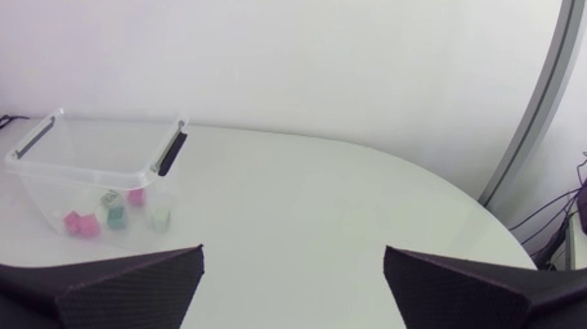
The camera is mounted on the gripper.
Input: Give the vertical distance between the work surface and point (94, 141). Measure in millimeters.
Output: 109
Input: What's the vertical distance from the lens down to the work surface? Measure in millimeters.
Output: 383
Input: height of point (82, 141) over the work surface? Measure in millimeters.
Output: 108
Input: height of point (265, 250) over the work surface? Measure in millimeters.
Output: 0
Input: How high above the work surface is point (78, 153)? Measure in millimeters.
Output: 80
